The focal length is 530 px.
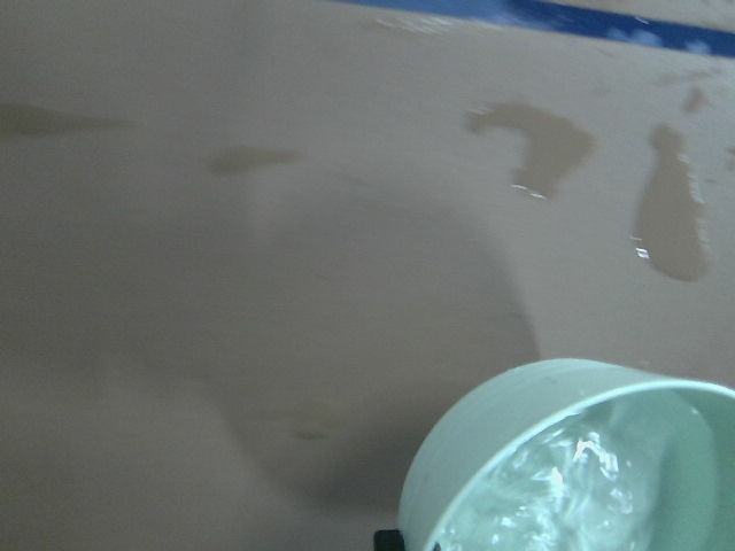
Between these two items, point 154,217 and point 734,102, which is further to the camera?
point 734,102

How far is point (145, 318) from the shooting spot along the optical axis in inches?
6.86

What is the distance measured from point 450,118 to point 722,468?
14.7cm

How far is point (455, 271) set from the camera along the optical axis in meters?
0.200

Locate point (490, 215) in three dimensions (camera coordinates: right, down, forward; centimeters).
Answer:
(4.6, -2.4, 19.9)

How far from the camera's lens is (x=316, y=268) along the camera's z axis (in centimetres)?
18.6

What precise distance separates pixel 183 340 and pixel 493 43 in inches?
5.83

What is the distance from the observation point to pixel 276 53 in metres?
0.169

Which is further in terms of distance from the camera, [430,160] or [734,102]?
[734,102]

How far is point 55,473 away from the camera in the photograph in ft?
0.576

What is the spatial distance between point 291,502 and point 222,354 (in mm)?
64

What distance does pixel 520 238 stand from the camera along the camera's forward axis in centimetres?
20.4

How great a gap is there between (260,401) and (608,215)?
5.99 inches

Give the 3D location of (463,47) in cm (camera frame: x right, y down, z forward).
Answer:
(3.3, -8.0, 18.5)

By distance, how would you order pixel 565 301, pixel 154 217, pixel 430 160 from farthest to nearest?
pixel 565 301, pixel 430 160, pixel 154 217

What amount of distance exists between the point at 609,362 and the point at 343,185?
5.35 inches

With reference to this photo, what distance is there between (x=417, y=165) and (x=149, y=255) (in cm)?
9.5

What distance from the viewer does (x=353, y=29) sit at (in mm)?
174

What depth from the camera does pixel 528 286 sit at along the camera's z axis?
0.209 metres

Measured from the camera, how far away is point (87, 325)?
17.0 cm

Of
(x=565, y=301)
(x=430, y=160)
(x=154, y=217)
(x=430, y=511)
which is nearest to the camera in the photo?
(x=430, y=511)

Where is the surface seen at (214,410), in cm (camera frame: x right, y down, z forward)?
(-5.3, 4.6, 18.6)
